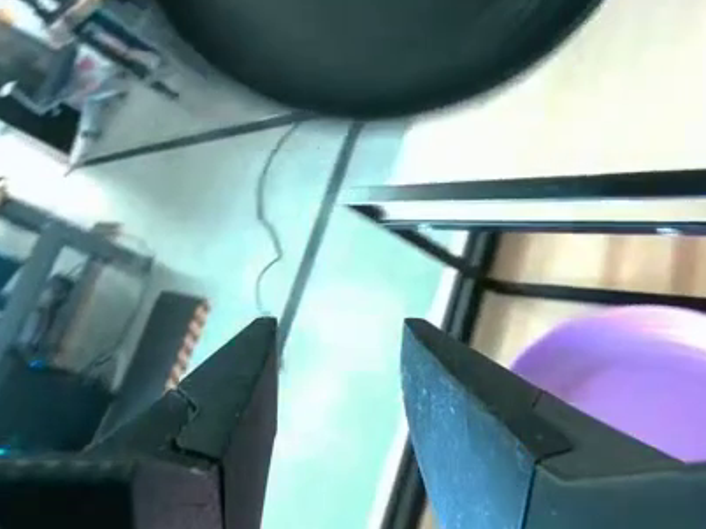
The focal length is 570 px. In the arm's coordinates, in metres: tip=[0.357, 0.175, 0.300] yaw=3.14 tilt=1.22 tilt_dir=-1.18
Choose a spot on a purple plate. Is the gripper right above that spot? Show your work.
Purple plate: at (661, 369)
Spot straight below the gripper: (672, 513)
Offset right in the picture ≈ -0.010 m
Offset up in the picture ≈ 0.108 m
Picture right, in the arm's axes = (cos(yaw), sin(yaw)) = (cos(3.14), sin(3.14)) = (-1.000, 0.002)
Picture up, in the arm's axes = (-sin(yaw), cos(yaw)) = (-0.002, -1.000)
Move = offset right * picture right + offset up * picture up = -0.010 * (-1.000, 0.002) + 0.108 * (-0.002, -1.000) = (0.010, -0.108) m
Goal = tip + move = (0.357, 0.175) + (0.010, -0.108) = (0.367, 0.067) m
Length of the move = sqrt(0.010^2 + (-0.108)^2) = 0.108 m
Lined up (within 0.02 m)? 0.108 >= 0.02, so no
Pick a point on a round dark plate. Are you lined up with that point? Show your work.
Round dark plate: at (364, 20)
Spot straight below the gripper: (672, 513)
Offset right in the picture ≈ 0.002 m
Offset up in the picture ≈ 0.150 m
Picture right, in the arm's axes = (cos(yaw), sin(yaw)) = (cos(3.14), sin(3.14)) = (-1.000, 0.002)
Picture up, in the arm's axes = (-sin(yaw), cos(yaw)) = (-0.002, -1.000)
Move = offset right * picture right + offset up * picture up = 0.002 * (-1.000, 0.002) + 0.150 * (-0.002, -1.000) = (-0.002, -0.150) m
Goal = tip + move = (0.357, 0.175) + (-0.002, -0.150) = (0.355, 0.025) m
Length of the move = sqrt((-0.002)^2 + (-0.150)^2) = 0.150 m
Lined up (within 0.02 m)? 0.150 >= 0.02, so no
